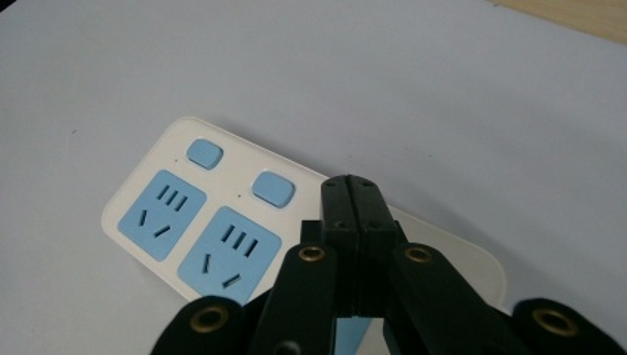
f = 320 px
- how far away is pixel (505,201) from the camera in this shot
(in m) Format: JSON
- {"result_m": 0.141}
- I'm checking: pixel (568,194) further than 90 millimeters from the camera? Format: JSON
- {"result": true}
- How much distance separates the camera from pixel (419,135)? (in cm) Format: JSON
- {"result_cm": 16.4}
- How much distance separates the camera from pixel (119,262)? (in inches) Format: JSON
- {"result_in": 6.8}
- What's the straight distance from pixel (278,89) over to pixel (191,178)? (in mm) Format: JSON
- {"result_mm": 82}
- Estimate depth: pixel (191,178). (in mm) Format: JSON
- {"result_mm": 150}
